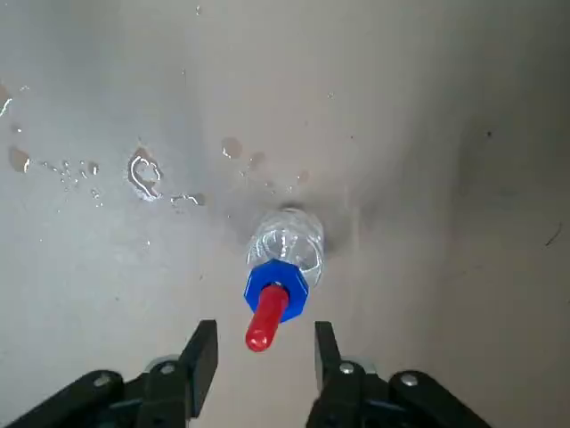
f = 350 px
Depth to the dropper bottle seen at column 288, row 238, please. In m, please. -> Roughly 0.23 metres.
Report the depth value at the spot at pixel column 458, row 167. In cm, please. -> The camera is 27 centimetres from the spot at pixel column 458, row 167.
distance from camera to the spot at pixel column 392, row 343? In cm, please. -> It's 31 centimetres away.
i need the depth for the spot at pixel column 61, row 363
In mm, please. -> It's about 352 millimetres away.
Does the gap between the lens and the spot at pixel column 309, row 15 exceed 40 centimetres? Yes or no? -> no
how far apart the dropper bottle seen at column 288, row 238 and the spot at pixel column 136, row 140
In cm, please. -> Straight line: 16 centimetres.
